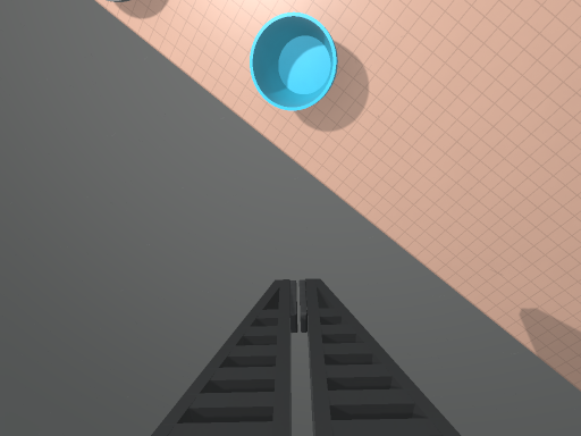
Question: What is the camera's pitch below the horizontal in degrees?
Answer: Approx. 64°

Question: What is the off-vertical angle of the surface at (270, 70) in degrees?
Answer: Approx. 17°

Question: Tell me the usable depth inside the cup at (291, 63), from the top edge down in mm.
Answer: Approx. 56 millimeters

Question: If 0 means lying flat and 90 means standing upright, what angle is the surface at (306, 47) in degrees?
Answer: Approx. 0°

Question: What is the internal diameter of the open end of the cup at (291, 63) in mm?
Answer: Approx. 85 millimeters

